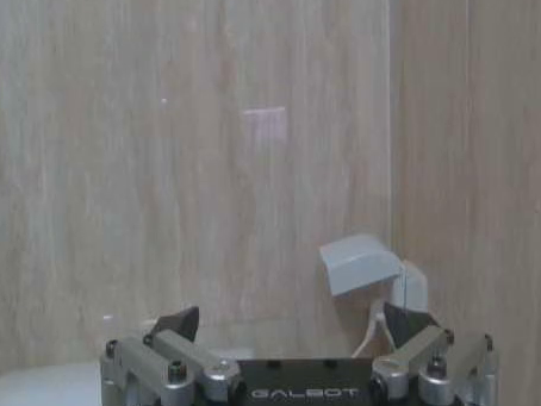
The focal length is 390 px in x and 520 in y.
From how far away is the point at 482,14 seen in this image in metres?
0.478

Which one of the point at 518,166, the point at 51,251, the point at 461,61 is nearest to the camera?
the point at 518,166

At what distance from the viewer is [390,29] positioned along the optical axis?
0.713m

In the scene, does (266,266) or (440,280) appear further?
(266,266)

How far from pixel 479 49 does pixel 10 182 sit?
746mm

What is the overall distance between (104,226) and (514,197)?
0.622m

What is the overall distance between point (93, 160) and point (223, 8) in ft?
0.996

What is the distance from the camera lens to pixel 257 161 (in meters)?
0.700

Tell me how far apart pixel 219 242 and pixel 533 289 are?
477 millimetres

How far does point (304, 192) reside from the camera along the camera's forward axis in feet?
2.321

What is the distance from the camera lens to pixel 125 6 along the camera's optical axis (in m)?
0.676

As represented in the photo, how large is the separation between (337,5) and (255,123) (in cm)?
22.3

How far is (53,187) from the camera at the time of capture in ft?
2.206

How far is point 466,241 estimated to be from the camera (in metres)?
0.520

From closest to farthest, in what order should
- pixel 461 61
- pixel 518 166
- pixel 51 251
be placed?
pixel 518 166
pixel 461 61
pixel 51 251

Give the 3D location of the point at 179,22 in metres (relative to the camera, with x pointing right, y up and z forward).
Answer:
(-0.161, 0.240, 0.684)

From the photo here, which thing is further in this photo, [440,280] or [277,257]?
[277,257]

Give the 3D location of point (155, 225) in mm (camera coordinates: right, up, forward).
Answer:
(-204, -30, 690)

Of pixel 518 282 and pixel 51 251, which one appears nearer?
pixel 518 282

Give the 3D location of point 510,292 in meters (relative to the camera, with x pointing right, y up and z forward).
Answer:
(0.275, -0.077, 0.433)

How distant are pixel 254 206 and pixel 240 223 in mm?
34

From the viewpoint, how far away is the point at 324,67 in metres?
0.705

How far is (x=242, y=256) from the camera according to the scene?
2.310 feet
